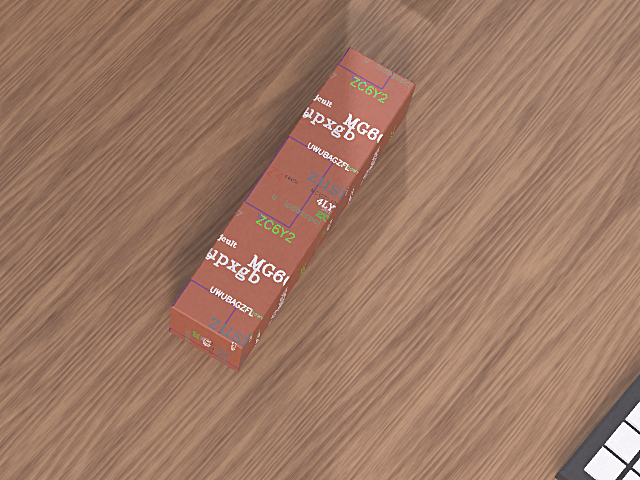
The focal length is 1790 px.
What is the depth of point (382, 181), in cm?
102.8
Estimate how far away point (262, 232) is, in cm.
96.6
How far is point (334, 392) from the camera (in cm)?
97.3
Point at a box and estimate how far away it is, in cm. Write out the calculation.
Location: (291, 210)
Opposite edges: (198, 348), (383, 66)
Size in pixels = √((383 - 198)² + (348 - 66)²) = 337 px
True size ≈ 19.3 cm
Distance from the camera = focal length × true size / size in pixels = 1790 × 19.3 / 337 = 102.5 cm
